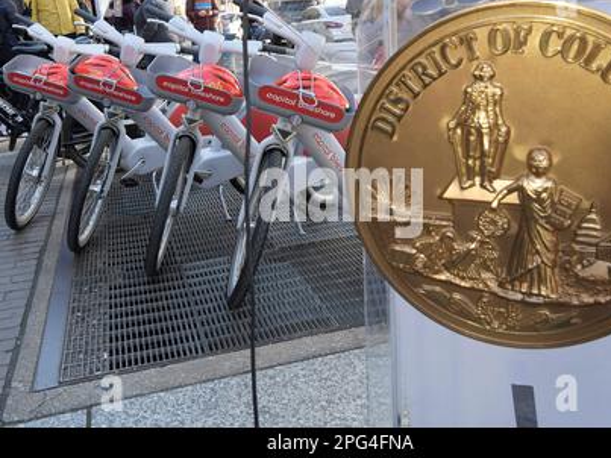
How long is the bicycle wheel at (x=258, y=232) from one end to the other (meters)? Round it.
Around 0.7 m long.
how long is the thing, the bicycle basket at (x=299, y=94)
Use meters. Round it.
0.4 m, roughly.
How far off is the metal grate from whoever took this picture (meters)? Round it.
Approximately 4.4 m.
